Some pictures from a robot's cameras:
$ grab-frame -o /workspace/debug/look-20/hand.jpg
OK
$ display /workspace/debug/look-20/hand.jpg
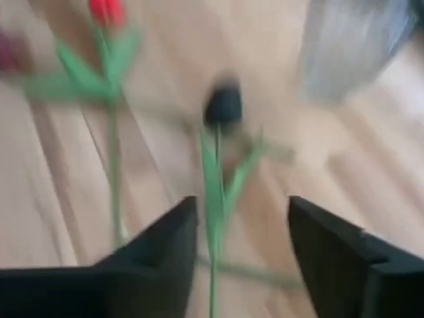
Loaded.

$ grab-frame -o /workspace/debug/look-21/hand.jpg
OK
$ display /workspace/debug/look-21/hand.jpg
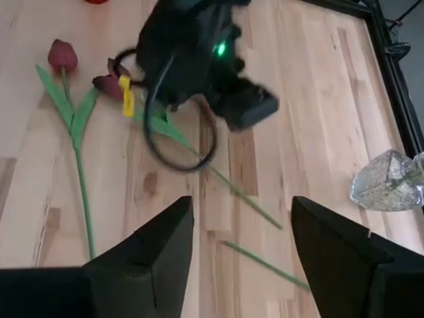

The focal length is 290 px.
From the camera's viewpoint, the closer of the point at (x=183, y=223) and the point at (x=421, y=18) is the point at (x=183, y=223).
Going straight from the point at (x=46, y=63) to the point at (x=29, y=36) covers 5.0 centimeters.
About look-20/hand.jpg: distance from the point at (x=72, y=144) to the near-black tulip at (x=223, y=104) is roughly 14.4 centimeters
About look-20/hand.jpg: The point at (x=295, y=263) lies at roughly 23.0 centimeters from the camera.
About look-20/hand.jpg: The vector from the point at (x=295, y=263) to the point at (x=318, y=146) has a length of 11.1 centimeters.
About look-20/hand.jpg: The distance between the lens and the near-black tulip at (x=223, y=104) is 25.9 centimeters.
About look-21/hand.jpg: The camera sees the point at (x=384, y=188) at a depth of 38.6 centimeters.
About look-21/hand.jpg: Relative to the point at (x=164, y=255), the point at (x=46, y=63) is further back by 33.5 centimeters.
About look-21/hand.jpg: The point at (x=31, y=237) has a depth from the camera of 31.9 centimeters.
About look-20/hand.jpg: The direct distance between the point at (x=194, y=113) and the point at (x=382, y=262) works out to 23.7 centimeters.
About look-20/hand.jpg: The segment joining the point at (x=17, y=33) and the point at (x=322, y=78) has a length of 33.2 centimeters.
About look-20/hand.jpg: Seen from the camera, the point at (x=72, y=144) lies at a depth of 27.0 centimeters.
